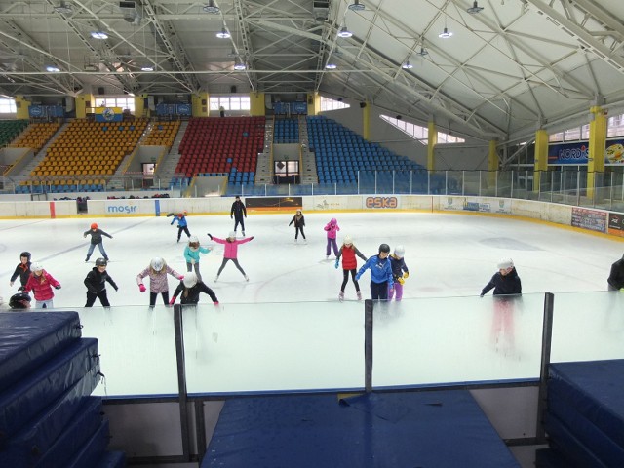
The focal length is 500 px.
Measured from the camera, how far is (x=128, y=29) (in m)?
28.9

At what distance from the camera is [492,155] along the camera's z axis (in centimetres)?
3209

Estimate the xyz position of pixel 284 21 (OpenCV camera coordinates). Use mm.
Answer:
(-1486, -11343, 26859)

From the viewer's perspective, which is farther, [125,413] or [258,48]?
[258,48]

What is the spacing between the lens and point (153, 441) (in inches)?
155

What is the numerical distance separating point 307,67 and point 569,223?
22.9 metres

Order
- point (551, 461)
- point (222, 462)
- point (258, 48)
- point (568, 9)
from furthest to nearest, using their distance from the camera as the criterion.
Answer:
1. point (258, 48)
2. point (568, 9)
3. point (551, 461)
4. point (222, 462)

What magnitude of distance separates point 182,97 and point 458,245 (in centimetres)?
3117

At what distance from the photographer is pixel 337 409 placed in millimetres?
3598

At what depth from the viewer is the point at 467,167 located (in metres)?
34.4

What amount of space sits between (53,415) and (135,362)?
46.3 inches

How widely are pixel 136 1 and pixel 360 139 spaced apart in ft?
64.3

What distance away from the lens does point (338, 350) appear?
4102 millimetres

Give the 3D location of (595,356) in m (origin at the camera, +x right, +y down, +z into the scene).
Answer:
(2.36, 1.02, 4.19)

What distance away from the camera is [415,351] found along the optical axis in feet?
13.8

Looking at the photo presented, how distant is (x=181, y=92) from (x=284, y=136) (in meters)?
9.34

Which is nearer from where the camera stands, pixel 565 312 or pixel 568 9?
pixel 565 312

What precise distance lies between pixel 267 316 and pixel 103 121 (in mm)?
40649

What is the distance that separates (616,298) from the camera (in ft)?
13.5

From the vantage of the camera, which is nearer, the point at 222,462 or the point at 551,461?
the point at 222,462

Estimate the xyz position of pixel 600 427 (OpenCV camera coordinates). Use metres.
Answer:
(1.78, 1.20, 3.11)

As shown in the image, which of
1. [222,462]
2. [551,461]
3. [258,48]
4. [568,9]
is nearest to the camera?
[222,462]

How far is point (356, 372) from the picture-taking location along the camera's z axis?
13.2 feet
